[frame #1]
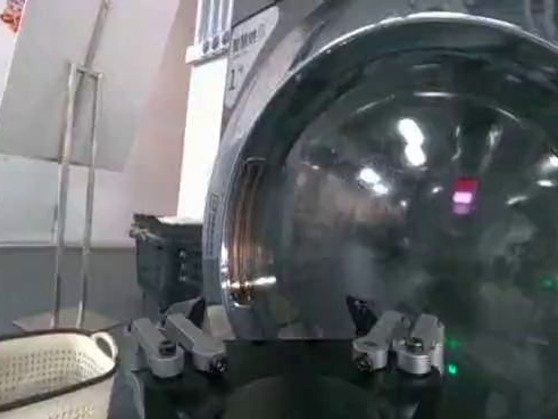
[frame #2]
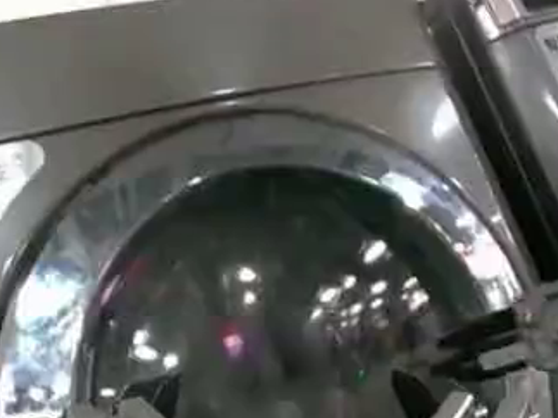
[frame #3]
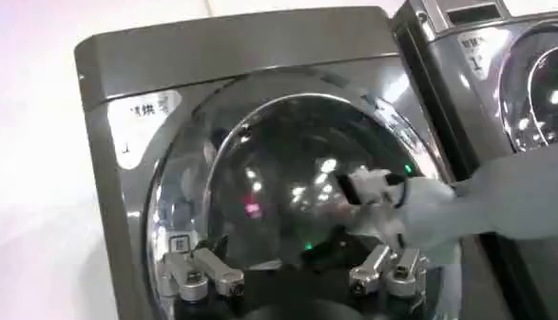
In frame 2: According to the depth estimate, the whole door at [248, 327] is 1.9 feet from the camera.
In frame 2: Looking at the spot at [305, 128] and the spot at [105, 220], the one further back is the spot at [305, 128].
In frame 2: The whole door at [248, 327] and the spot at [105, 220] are 0.6 feet apart.
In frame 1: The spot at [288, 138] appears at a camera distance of 1.6 feet.
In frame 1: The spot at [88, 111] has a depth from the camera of 4.8 feet.
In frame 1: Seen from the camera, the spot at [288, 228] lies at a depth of 1.7 feet.
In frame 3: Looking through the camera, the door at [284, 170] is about 1.9 feet away.
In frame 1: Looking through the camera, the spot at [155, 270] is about 5.7 feet away.
